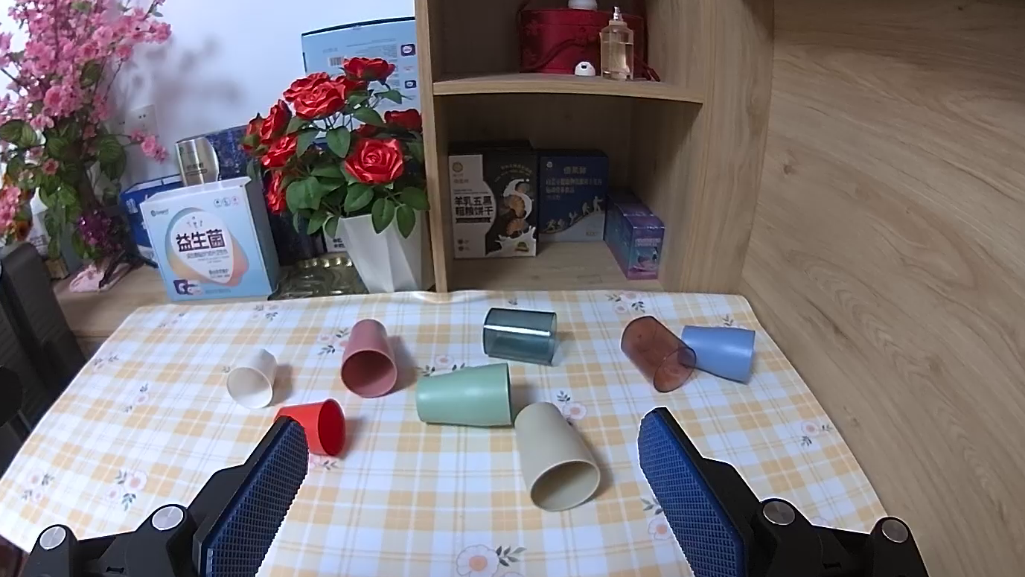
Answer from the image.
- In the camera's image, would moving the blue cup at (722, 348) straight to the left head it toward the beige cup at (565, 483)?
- yes
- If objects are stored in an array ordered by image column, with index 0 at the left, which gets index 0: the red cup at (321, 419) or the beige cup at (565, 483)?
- the red cup
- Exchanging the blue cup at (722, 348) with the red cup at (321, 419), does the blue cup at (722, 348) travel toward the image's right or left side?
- left
